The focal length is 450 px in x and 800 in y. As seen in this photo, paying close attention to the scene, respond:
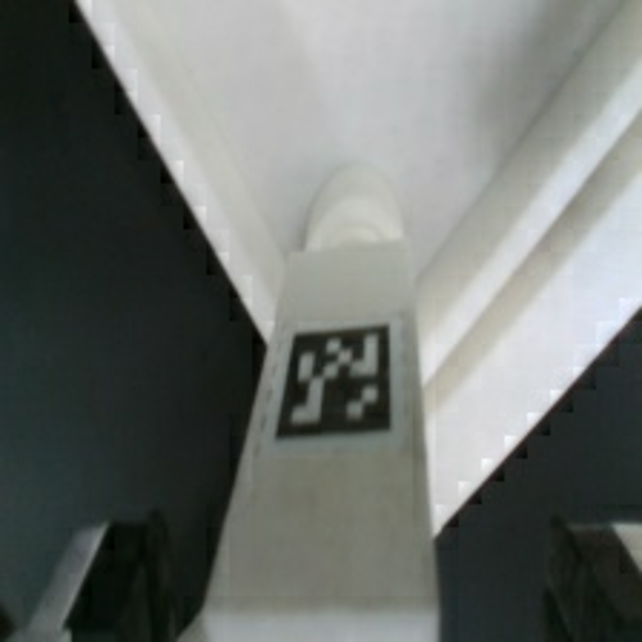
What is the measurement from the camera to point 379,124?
5.80 inches

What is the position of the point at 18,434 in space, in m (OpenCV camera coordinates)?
(-0.119, 0.026, 0.175)

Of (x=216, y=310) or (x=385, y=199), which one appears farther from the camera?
(x=216, y=310)

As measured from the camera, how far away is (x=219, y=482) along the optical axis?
0.584 ft

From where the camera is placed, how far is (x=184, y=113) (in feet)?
0.42

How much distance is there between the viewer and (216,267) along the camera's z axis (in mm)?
160

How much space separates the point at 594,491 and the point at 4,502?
233 millimetres

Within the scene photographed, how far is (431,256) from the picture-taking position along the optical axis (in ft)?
0.51

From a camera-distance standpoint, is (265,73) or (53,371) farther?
(53,371)

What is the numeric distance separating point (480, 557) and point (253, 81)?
0.438ft

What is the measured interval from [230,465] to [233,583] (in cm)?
11.7

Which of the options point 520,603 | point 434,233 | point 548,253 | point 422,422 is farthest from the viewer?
point 520,603

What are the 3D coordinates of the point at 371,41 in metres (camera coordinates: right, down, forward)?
(0.014, -0.048, 0.142)

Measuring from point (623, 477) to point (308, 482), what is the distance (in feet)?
0.51

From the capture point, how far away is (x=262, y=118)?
0.15m

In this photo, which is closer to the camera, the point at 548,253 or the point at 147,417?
the point at 548,253

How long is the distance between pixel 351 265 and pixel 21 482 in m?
0.15

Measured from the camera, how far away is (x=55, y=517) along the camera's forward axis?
0.599 ft

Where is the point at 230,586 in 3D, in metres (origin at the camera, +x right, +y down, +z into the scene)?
(-0.013, 0.021, 0.062)

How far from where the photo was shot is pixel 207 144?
13.6 cm

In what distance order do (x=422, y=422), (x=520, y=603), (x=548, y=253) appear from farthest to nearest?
(x=520, y=603) → (x=548, y=253) → (x=422, y=422)

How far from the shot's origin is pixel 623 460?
0.565 ft

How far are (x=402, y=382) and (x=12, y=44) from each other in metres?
0.14
